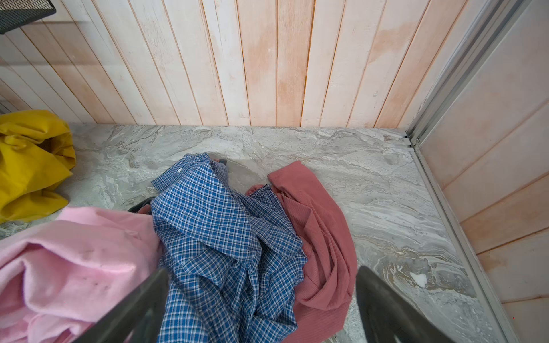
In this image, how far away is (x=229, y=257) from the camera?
0.218 metres

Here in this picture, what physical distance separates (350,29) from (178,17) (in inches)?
12.86

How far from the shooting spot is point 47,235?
145mm

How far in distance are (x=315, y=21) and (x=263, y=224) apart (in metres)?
0.351

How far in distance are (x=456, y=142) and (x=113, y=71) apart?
2.543 feet

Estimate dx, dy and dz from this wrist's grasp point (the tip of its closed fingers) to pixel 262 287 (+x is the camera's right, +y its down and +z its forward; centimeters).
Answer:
(0.2, 8.4, 13.6)

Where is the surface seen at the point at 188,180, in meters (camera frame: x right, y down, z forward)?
(-0.083, 0.013, 0.220)

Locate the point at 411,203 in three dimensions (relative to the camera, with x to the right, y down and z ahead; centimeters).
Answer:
(27.4, 6.0, 34.8)

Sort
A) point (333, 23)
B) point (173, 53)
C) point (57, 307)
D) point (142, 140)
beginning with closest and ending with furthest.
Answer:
point (57, 307) → point (333, 23) → point (173, 53) → point (142, 140)

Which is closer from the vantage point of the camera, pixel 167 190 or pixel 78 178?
pixel 167 190

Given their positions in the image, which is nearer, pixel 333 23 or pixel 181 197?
pixel 181 197

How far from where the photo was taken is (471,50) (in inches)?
12.74

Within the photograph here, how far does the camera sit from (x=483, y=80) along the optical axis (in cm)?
33.4

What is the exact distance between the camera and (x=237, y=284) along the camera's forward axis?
216 mm

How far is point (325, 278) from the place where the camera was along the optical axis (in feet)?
0.855

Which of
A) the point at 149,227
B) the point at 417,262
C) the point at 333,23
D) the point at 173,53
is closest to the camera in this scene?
the point at 149,227

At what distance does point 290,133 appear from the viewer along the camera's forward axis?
477 millimetres

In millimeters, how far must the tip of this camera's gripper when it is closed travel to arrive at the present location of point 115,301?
134

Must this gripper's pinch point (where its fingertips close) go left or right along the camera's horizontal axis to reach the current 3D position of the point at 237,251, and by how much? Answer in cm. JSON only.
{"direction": "left", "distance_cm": 2.5}

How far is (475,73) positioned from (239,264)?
50.2cm

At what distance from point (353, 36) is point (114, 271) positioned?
47.6cm

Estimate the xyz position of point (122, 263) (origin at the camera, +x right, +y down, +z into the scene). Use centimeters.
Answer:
(-12.0, 7.6, 16.5)

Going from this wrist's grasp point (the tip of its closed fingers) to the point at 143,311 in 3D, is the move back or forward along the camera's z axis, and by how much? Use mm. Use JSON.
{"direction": "back", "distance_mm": 28}

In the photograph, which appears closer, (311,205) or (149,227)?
(149,227)

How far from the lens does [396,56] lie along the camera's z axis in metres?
0.375

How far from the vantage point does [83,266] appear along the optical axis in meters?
0.158

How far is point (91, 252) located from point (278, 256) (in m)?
0.188
